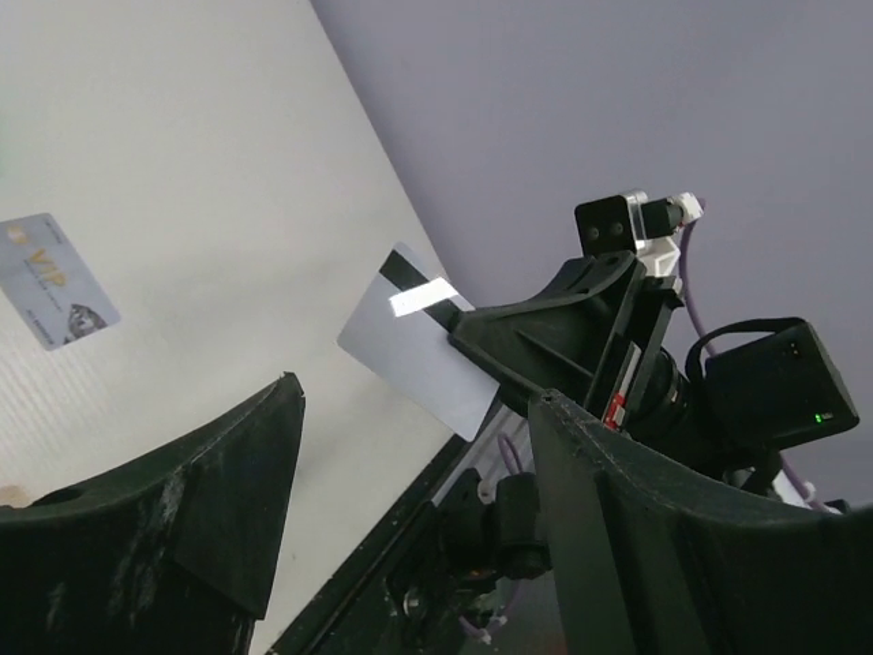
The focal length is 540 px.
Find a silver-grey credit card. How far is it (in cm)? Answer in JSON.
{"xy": [47, 280], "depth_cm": 34.4}
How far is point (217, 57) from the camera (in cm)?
54.0
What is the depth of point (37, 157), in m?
0.365
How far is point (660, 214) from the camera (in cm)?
31.9
